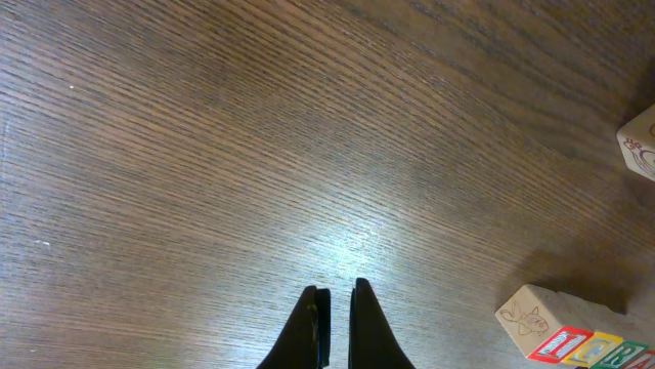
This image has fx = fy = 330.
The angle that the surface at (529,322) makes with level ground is 88°.
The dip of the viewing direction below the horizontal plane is 57°.
